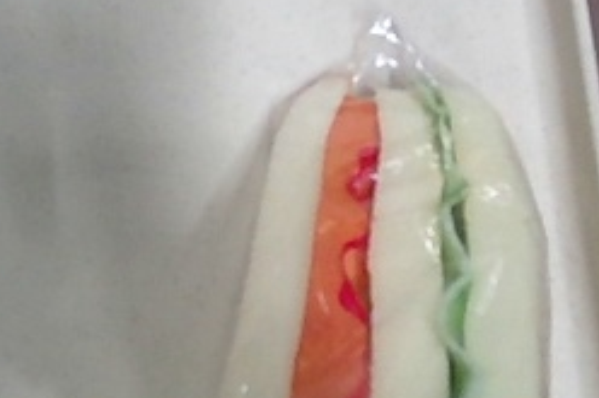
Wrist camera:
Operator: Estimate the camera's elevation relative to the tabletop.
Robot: 0.201 m
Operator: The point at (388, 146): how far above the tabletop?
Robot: 0.032 m
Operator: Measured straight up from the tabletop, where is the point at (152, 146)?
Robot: 0.000 m
